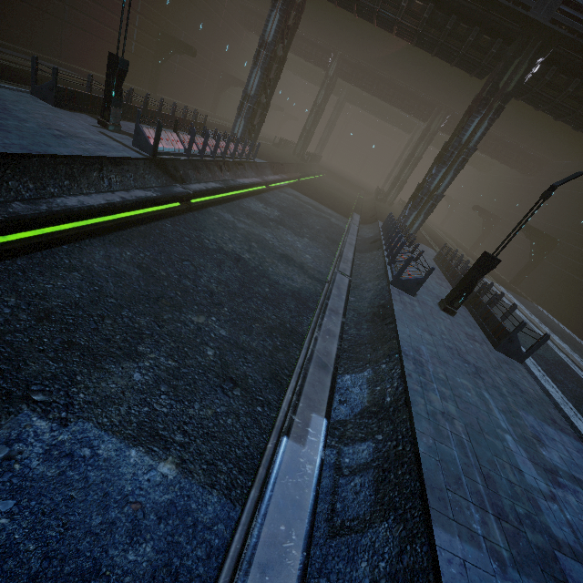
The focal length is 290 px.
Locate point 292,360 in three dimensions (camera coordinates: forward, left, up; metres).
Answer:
(6.67, -0.03, -1.57)

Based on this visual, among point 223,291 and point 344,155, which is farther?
point 344,155

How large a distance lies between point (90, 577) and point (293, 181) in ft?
89.5

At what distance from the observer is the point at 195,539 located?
3359 millimetres

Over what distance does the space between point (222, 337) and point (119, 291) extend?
234 centimetres

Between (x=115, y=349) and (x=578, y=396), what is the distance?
44.9 ft

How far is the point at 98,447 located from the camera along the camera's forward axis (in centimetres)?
368

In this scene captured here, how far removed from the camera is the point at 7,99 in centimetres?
927

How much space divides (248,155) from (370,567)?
67.0 ft

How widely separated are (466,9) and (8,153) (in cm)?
2080

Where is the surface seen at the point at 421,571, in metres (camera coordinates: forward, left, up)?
(3.29, -1.46, -3.16)

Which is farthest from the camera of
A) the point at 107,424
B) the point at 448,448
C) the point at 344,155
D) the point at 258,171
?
the point at 344,155

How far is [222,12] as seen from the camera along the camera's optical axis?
3155cm

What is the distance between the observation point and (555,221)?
26.9 meters

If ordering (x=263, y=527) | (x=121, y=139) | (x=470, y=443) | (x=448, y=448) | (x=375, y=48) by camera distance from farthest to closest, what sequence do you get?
(x=375, y=48), (x=121, y=139), (x=470, y=443), (x=448, y=448), (x=263, y=527)

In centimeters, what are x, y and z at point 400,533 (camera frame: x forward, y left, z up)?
(371, -139, -308)

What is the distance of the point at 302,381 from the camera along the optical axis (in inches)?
204

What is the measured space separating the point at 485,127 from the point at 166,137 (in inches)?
689

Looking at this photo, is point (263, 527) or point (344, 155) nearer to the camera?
point (263, 527)

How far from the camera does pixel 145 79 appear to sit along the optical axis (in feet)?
88.8

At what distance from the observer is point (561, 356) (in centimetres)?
1313

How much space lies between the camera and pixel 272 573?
111 inches

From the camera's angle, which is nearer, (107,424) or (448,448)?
(107,424)
